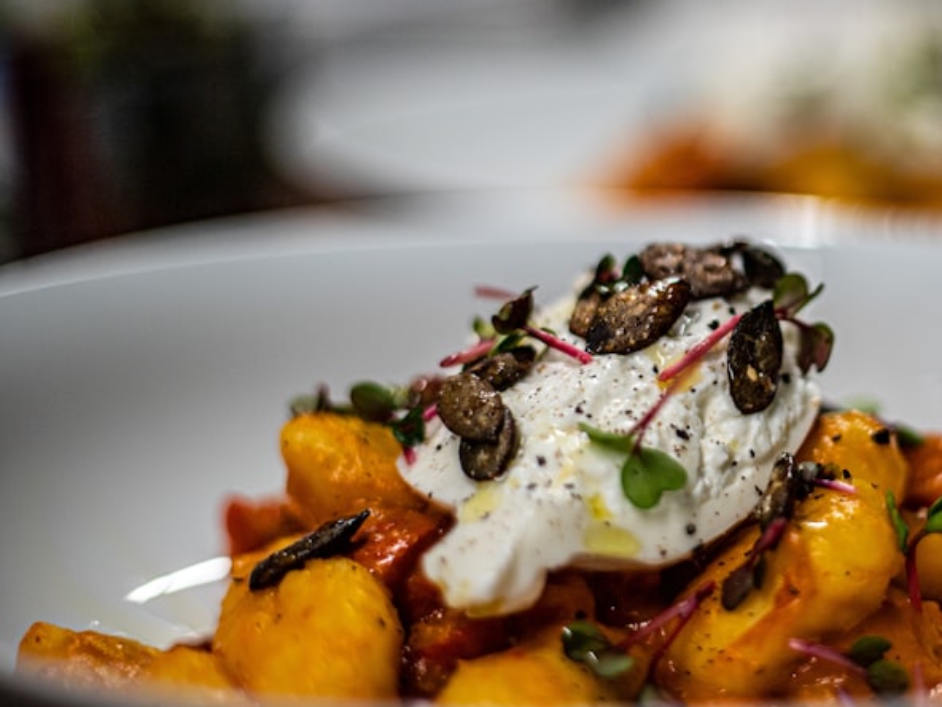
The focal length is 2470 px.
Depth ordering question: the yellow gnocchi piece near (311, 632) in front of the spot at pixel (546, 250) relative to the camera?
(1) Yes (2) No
1
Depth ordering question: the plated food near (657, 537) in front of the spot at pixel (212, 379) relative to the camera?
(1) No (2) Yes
2
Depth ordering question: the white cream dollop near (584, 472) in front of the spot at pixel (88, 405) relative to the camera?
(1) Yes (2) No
1
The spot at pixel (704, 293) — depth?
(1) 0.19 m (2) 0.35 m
2
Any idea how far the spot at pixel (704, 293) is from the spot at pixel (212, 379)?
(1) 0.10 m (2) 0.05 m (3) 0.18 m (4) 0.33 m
1
